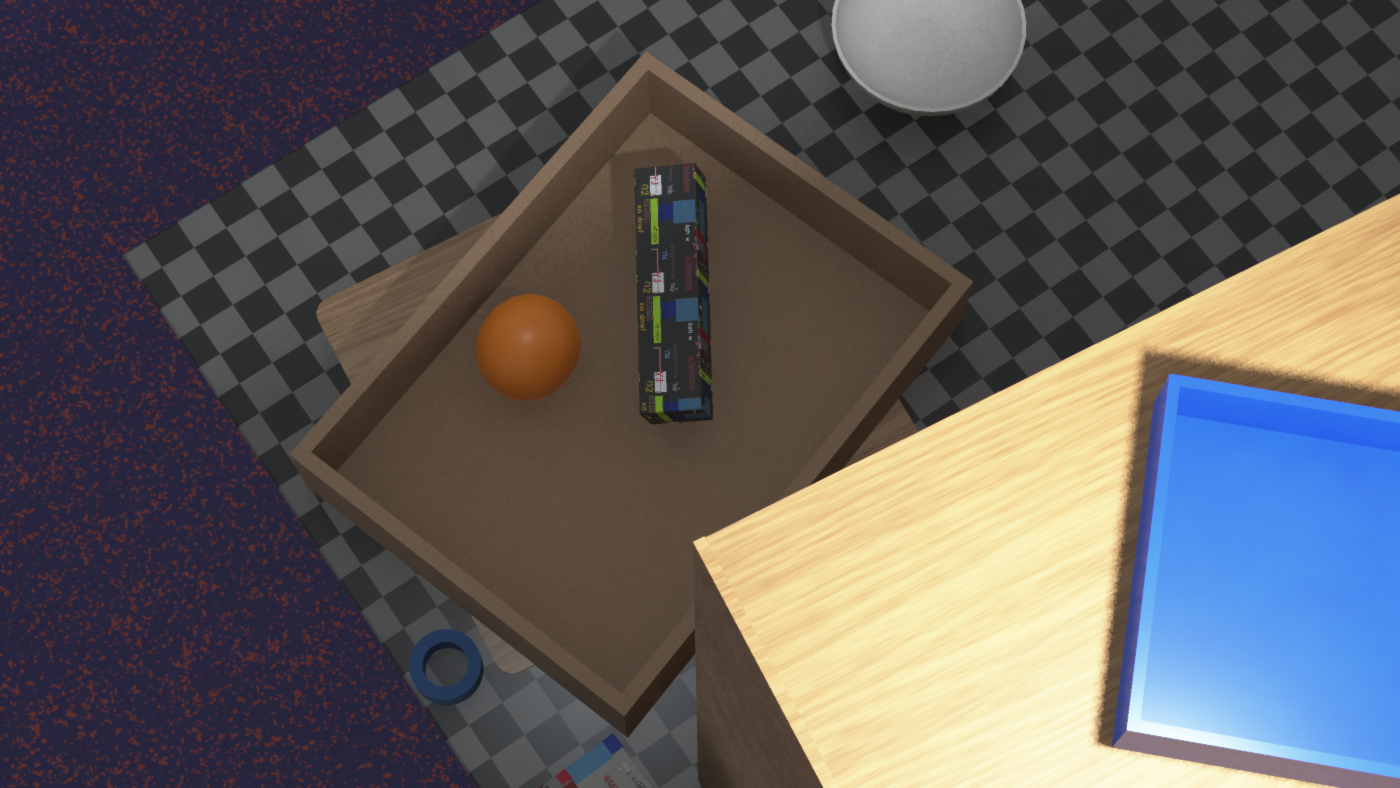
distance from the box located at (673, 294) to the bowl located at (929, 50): 0.3 m
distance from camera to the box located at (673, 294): 1.7 m
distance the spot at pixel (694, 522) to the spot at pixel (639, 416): 0.1 m
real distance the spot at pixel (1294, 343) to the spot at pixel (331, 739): 1.5 m
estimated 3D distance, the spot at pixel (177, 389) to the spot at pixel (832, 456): 1.1 m
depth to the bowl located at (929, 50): 1.8 m
